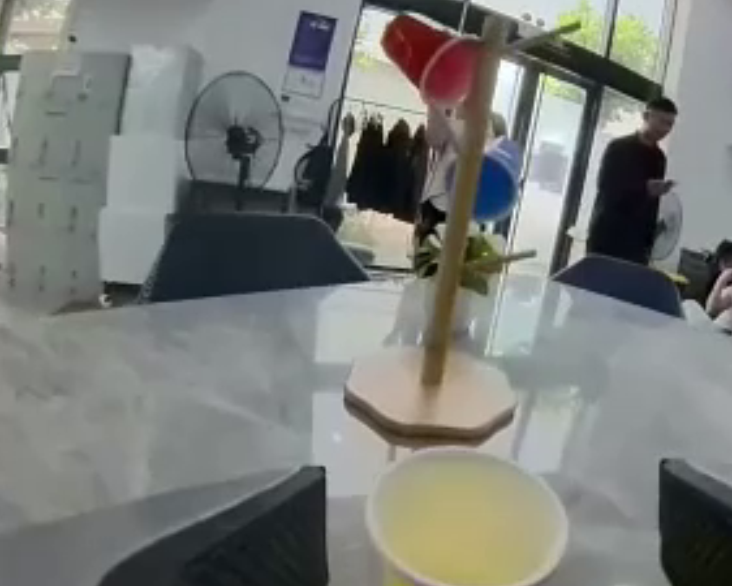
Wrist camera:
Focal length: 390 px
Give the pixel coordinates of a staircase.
I don't see any staircase in this image.
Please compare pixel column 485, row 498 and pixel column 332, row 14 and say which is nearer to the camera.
Pixel column 485, row 498
